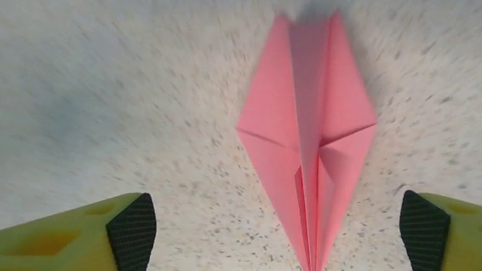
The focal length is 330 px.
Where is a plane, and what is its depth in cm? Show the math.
Position in the image: (306, 142)
Edge pixels: (239, 119), (362, 163)
Size in pixels = √((362 - 239)² + (163 - 119)²) = 131 px
Actual size ≈ 10.1 cm
Distance from the camera = focal length · actual size / size in pixels = 330 · 10.1 / 131 = 25.4 cm
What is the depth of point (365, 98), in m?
0.246
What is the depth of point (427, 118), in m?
0.242
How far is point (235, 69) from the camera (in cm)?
28.2
